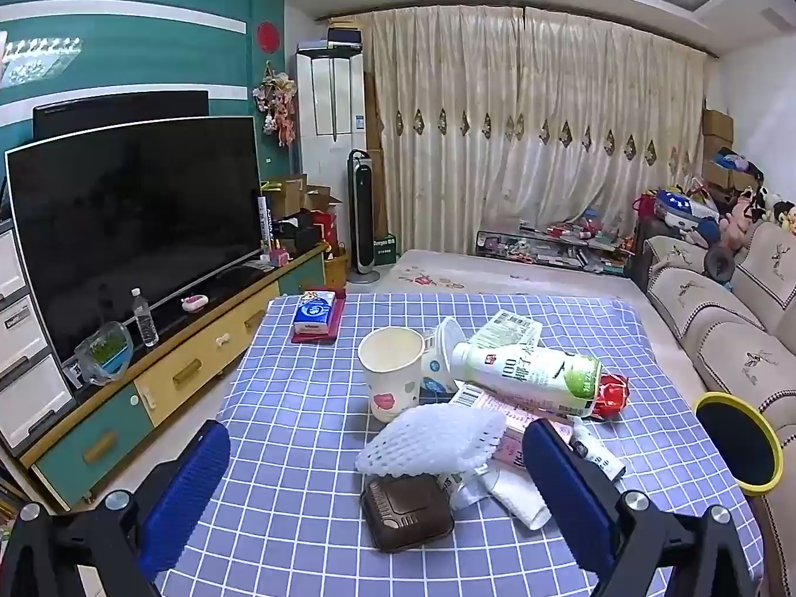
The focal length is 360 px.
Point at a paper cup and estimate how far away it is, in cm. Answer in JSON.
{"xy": [391, 350], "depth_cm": 38.0}
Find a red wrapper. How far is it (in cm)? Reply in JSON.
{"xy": [614, 388], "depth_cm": 34.9}
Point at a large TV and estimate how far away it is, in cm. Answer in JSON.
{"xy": [152, 206], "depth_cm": 129.4}
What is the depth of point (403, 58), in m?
2.27
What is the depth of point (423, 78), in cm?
231.6
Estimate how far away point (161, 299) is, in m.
1.44
